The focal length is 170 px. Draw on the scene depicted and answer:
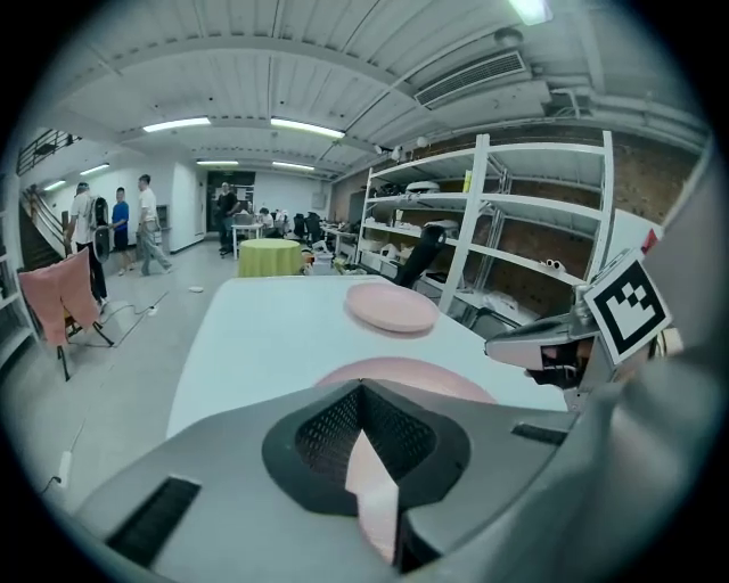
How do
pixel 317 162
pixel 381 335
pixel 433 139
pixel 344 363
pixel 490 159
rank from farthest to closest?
1. pixel 317 162
2. pixel 433 139
3. pixel 490 159
4. pixel 381 335
5. pixel 344 363

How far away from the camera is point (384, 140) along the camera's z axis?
2943mm

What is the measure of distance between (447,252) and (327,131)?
2.700m

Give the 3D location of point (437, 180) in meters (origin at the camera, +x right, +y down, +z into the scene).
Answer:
(1.070, -1.569, 2.102)

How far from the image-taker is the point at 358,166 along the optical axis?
14.092ft

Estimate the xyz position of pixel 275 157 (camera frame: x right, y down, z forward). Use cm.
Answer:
(-253.0, -383.8, 393.2)

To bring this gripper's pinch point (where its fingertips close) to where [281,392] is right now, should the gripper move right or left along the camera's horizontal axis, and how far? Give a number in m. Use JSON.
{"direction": "left", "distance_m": 0.116}

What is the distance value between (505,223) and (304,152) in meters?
5.114

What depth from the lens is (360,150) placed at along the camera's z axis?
11.963ft

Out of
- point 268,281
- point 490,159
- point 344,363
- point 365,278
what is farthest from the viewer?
point 490,159

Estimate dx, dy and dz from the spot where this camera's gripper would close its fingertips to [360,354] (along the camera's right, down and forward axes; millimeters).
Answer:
(-12, 61, 184)

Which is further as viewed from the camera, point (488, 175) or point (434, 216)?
point (434, 216)

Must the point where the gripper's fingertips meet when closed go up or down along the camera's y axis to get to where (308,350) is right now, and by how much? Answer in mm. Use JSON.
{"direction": "down", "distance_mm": 51}

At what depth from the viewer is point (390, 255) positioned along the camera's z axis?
232.2 centimetres

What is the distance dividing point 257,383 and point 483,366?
405mm

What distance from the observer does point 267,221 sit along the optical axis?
14.598 ft

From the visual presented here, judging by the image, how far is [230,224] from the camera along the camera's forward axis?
3442mm

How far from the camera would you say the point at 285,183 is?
520.5 cm

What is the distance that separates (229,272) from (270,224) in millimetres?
2575

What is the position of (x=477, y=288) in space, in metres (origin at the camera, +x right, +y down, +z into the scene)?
(1.277, -0.019, 1.711)

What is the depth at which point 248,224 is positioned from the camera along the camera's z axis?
10.518ft

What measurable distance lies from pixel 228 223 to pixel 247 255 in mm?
3284

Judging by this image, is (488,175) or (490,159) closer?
(490,159)

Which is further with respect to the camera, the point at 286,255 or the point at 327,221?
the point at 327,221

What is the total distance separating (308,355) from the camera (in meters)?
0.271

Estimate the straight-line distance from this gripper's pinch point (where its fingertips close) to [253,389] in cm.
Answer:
19.2

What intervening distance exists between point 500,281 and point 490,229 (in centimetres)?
58.2
